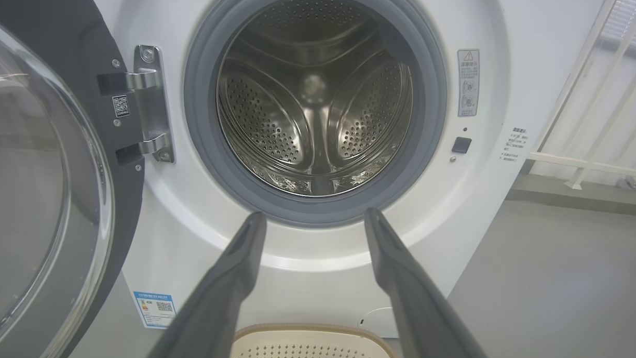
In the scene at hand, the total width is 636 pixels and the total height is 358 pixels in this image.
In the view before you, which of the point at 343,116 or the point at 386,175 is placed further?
the point at 343,116

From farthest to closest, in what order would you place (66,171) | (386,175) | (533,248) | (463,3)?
(533,248) > (386,175) > (463,3) > (66,171)

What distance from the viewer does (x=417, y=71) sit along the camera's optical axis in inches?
12.19

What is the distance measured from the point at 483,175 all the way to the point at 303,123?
1.444ft

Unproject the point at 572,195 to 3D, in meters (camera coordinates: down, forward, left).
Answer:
(0.084, 1.285, -1.373)

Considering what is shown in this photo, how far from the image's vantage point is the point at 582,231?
108.3 cm

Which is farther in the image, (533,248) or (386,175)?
(533,248)

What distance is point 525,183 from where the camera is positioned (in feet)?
4.396

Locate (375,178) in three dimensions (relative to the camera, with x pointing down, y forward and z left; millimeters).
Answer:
(0, 394, -90)

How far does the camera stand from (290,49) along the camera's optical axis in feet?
1.925

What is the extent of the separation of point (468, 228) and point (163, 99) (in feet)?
1.519

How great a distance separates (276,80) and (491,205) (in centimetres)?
52.1

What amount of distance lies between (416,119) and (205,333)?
34.8 centimetres

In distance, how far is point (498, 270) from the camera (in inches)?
31.55

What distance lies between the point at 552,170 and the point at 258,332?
1849 mm

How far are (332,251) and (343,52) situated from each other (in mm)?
445

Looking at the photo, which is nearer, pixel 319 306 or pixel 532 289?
pixel 319 306

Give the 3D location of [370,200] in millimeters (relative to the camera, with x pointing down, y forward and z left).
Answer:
(34, 383, -81)

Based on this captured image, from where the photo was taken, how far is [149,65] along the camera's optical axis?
11.30 inches

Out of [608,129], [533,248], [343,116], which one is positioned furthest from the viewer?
[608,129]

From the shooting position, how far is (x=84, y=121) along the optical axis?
0.508ft

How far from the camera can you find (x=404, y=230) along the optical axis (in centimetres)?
40.8

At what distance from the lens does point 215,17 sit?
10.70 inches
